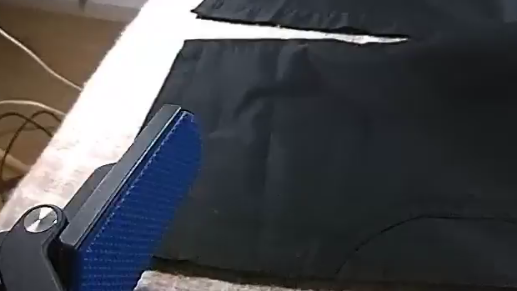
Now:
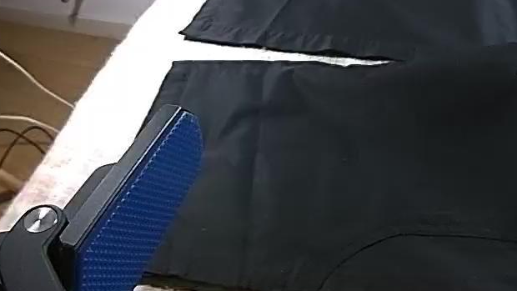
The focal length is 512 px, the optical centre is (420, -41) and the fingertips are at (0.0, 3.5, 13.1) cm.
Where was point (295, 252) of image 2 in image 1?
[311, 235]
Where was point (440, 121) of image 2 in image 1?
[462, 99]
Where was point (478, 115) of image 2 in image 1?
[501, 93]
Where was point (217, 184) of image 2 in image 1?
[230, 165]
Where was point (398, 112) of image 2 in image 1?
[417, 91]
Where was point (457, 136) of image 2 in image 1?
[479, 114]
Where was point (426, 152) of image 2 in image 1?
[447, 131]
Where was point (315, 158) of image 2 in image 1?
[332, 138]
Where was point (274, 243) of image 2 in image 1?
[289, 225]
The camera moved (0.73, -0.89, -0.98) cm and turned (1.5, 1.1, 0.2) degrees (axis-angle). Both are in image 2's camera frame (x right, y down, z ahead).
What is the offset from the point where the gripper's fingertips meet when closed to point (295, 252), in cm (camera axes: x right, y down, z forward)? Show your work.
Same point in image 1: (311, 235)
Lens distortion: too large to triangulate
Estimated depth ≈ 24.3 cm
Right of the camera ≈ -6.9 cm
Down from the camera ≈ 16.2 cm
From the fingertips = (right, down, depth) − fingertips = (-6.9, 16.2, 24.3) − (0.0, 3.5, 13.1) = (-6.9, 12.7, 11.2) cm
Would the fingertips close on that exact spot? no
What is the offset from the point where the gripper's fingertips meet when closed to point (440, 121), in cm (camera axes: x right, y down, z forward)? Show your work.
Same point in image 1: (462, 99)
Lens distortion: small
With the camera's turn undone = (462, 99) rotated by (-1.5, -1.1, -0.2) degrees = (453, 113)
Parallax in x = 453 − 440 = 13 px
Pixels from centre = 453 − 420 = 33 px
Depth = (focal length × move right − pixels from centre × move ahead) / parallax = (512 × 0.73 − 33 × (-0.98)) / 13 = (373.76 − (-32.34)) / 13 = 406.1 / 13 = 31.2 cm
Right of the camera ≈ 1.3 cm
Down from the camera ≈ 10.2 cm
From the fingertips = (right, down, depth) − fingertips = (1.3, 10.2, 31.2) − (0.0, 3.5, 13.1) = (1.3, 6.7, 18.1) cm
Would the fingertips close on that exact spot? no
